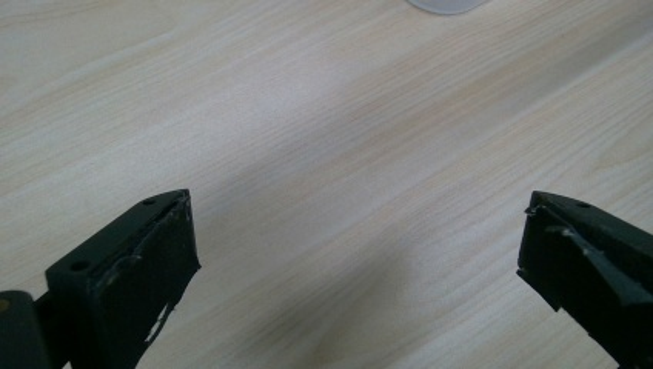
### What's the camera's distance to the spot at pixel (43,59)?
It's about 15 cm away.

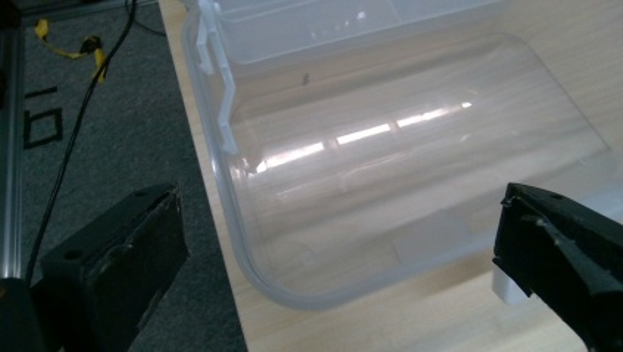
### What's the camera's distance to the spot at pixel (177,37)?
It's about 31 cm away.

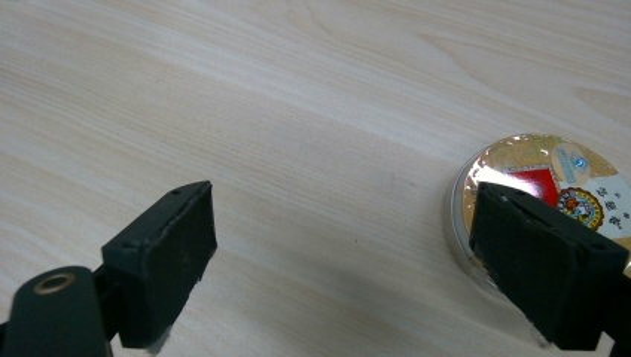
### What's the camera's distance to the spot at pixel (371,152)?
It's about 16 cm away.

